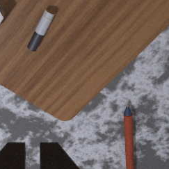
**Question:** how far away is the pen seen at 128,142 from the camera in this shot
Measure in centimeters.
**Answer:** 37.4 centimeters.

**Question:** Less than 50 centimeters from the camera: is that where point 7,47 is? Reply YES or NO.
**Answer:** YES.

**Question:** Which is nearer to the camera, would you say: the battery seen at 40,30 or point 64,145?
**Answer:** The battery seen at 40,30.

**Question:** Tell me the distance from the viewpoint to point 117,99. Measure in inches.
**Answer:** 13.6 inches.

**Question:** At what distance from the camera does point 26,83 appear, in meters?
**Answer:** 0.307 meters.

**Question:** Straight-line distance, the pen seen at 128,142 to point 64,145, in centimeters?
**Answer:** 8.2 centimeters.

